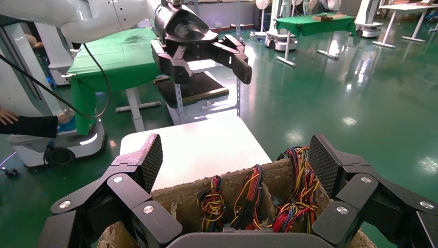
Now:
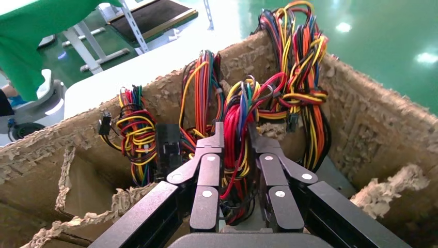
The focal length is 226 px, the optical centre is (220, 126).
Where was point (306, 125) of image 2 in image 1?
[305, 220]
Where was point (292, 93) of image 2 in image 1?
[300, 202]
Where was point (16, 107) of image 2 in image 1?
[60, 133]
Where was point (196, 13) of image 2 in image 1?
[227, 91]
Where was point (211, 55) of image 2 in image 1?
[261, 169]
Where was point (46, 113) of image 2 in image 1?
[80, 143]
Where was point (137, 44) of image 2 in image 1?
[175, 106]
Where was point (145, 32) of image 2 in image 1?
[183, 98]
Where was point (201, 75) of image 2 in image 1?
[255, 180]
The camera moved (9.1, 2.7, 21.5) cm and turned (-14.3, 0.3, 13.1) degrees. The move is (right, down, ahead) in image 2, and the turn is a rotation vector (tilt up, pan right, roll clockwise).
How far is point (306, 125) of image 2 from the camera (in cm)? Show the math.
Same point in image 1: (305, 220)
Lens distortion: small
With the camera's turn undone = (305, 220) rotated by (14.3, -0.3, -13.1) degrees = (311, 140)
Parallax in y = 140 − 125 = 15 px
Pixels from centre = 140 − 126 = 14 px
Depth = (focal length × move down − pixels from centre × move ahead) ÷ parallax = (226 × 2.7 − 14 × 21.5) ÷ 15 = (610.2 − 301) ÷ 15 = 309.2 ÷ 15 = 20.6 cm
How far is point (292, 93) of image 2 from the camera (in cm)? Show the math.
Same point in image 1: (300, 202)
Lens distortion: small
With the camera's turn undone = (300, 202) rotated by (14.3, -0.3, -13.1) degrees = (304, 125)
Parallax in y = 125 − 93 = 32 px
Pixels from centre = 125 − 126 = -1 px
Depth = (focal length × move down − pixels from centre × move ahead) ÷ parallax = (226 × 2.7 − (-1) × 21.5) ÷ 32 = (610.2 − (-21.5)) ÷ 32 = 631.7 ÷ 32 = 19.7 cm
